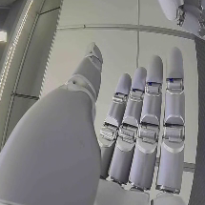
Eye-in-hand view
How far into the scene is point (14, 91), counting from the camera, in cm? About 156.3 cm.
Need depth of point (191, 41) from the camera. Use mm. About 977 mm.
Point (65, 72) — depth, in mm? About 1172 mm.
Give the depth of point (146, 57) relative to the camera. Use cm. About 103.0 cm.
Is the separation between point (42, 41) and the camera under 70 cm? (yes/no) No.
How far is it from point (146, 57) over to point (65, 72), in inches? About 28.9 in.
